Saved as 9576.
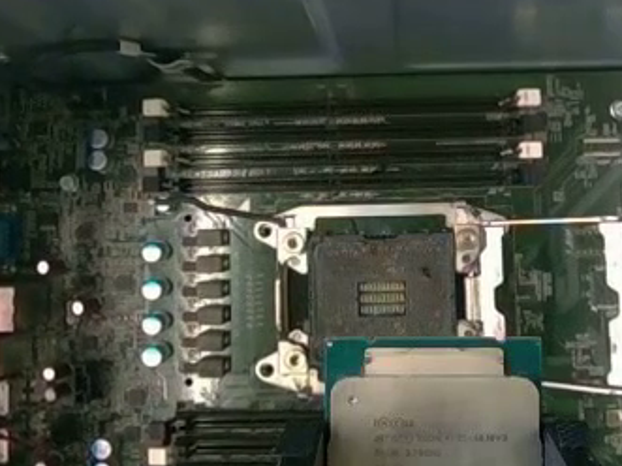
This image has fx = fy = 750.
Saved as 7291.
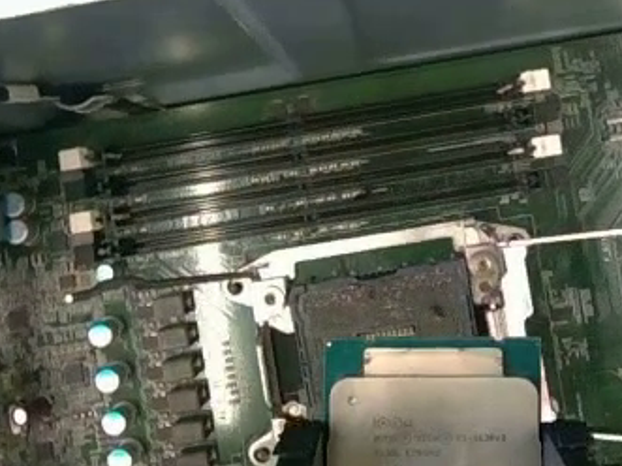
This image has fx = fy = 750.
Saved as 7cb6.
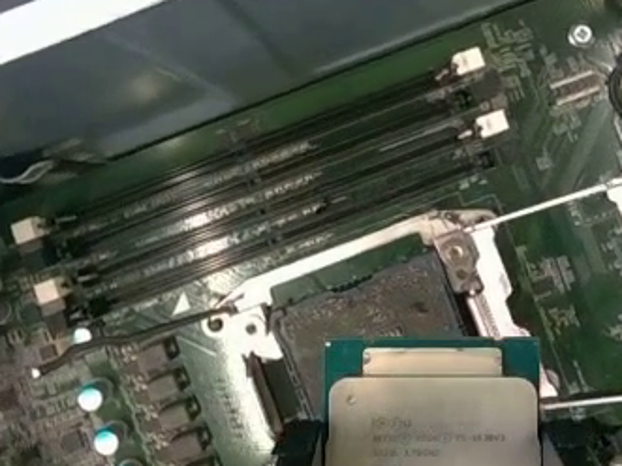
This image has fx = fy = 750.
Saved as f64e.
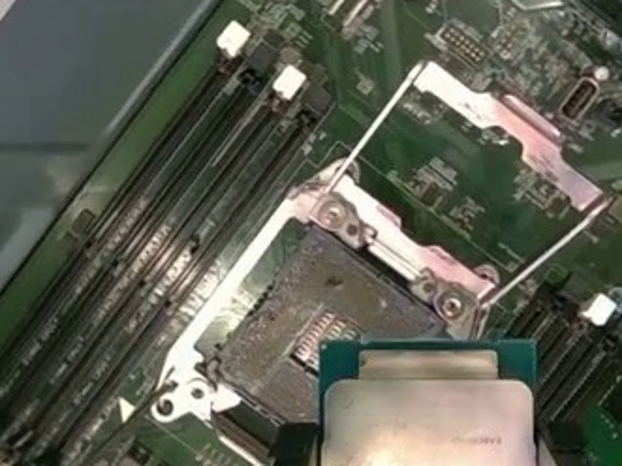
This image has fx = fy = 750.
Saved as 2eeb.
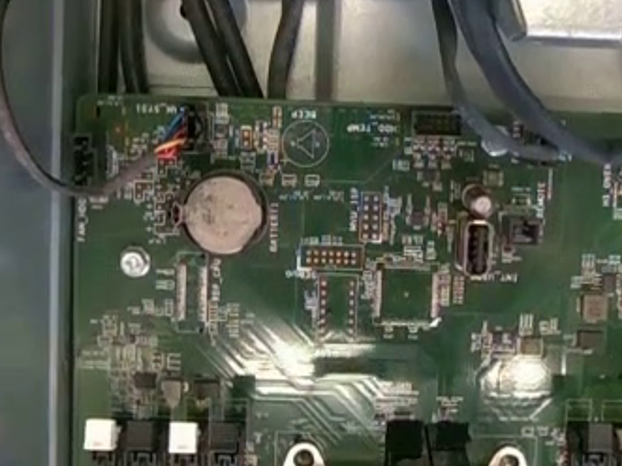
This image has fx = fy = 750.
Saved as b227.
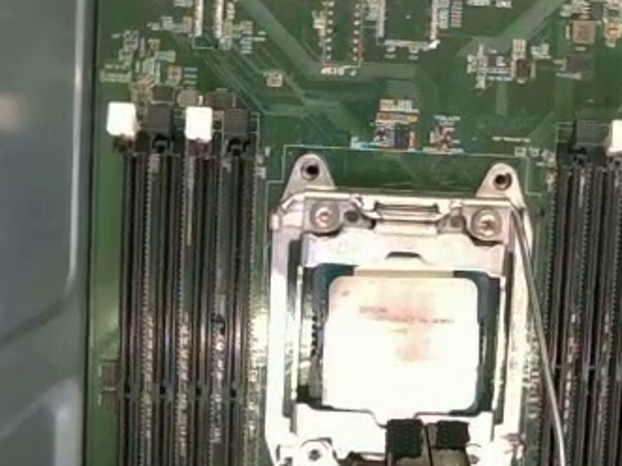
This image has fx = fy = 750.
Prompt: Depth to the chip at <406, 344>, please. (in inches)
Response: 8.5 inches

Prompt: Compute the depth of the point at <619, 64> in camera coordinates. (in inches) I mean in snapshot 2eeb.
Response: 7.9 inches

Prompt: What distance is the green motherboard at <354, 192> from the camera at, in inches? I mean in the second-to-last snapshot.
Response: 7.8 inches

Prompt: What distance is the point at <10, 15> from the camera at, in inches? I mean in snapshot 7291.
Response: 4.1 inches

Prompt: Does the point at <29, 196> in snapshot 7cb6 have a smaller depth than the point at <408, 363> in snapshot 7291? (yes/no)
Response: no

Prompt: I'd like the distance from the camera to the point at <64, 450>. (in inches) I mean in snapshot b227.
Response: 9.0 inches

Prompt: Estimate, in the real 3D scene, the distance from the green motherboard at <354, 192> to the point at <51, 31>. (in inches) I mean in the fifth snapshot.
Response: 3.4 inches

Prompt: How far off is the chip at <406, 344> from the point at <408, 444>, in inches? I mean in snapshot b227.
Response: 2.7 inches

